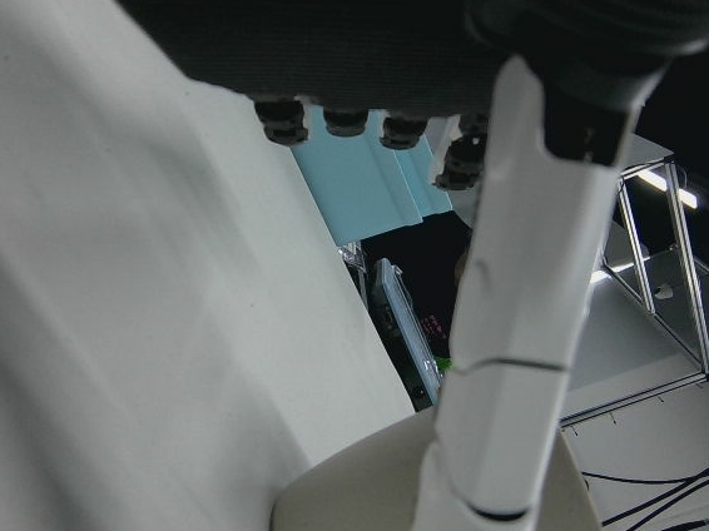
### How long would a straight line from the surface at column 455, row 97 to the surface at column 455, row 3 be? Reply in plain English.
1.9 centimeters or so.

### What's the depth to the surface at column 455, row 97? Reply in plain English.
The depth is 10.1 centimeters.

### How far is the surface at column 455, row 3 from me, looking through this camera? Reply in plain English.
That's 8.6 centimeters.

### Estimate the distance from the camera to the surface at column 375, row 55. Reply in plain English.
About 9.2 centimeters from the camera.

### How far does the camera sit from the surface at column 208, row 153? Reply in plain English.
30.3 centimeters, roughly.

